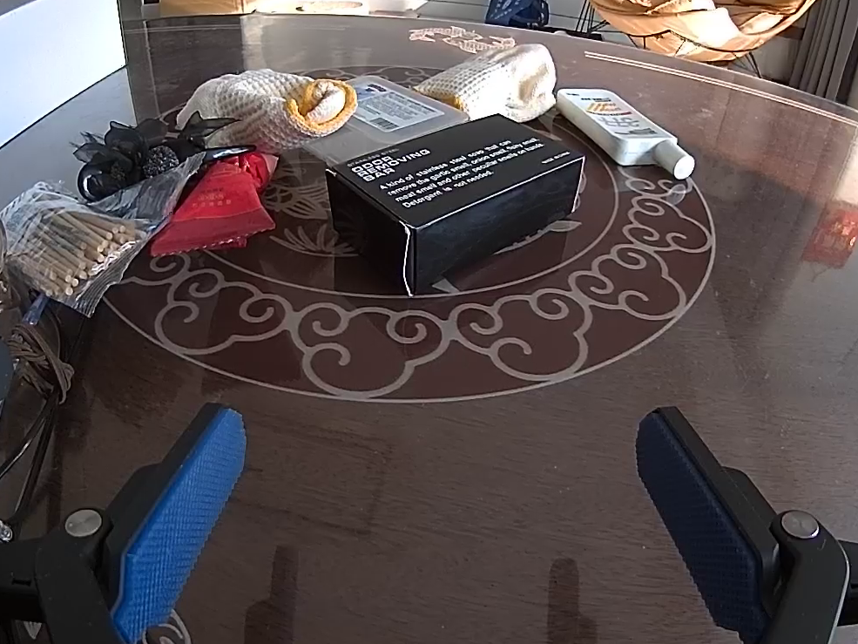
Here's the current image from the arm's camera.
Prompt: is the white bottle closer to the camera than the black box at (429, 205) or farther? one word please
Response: farther

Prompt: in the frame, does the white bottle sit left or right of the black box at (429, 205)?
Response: right

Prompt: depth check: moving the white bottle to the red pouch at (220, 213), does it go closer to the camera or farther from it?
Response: closer

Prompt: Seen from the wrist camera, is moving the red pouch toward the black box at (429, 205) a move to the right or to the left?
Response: right

